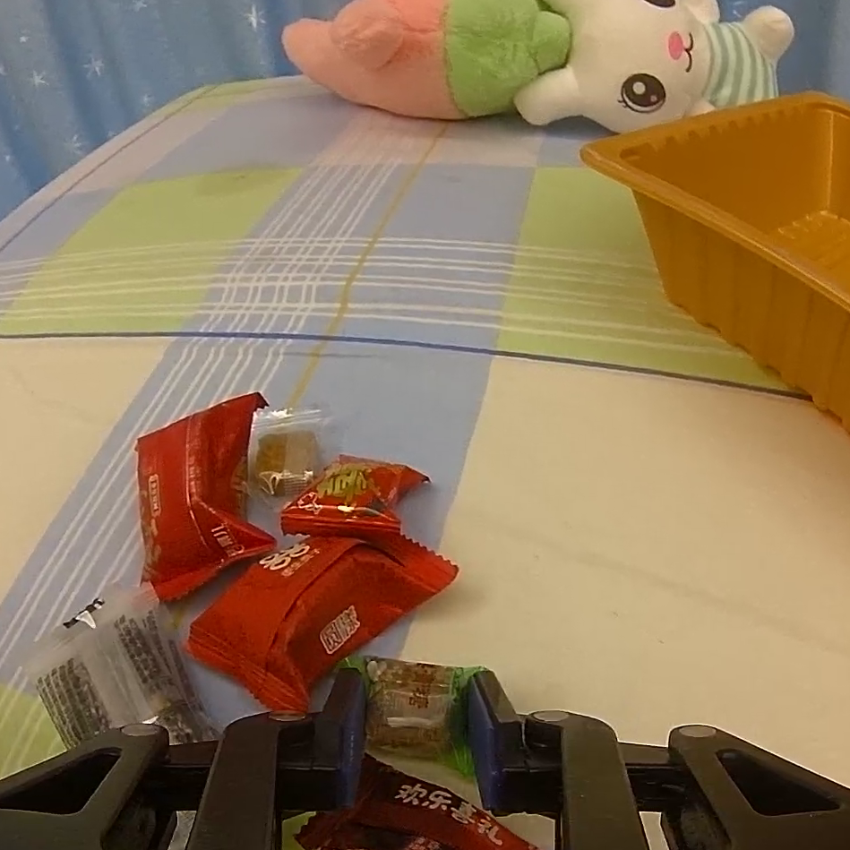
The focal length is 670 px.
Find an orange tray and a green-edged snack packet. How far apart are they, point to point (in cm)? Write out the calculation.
Orange tray: at (808, 227), depth: about 28.9 cm
Green-edged snack packet: at (415, 700), depth: about 13.7 cm
Gap in the image plane: about 28.9 cm
Depth gap = 28.9 - 13.7 = 15.2 cm
Distance = sqrt(gap in the image plane^2 + depth gap^2) = sqrt(28.9^2 + 15.2^2) = 32.7 cm
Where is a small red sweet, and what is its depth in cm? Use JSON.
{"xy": [195, 531], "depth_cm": 19.3}
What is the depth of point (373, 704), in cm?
13.6
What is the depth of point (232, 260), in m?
0.326
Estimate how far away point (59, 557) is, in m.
0.223
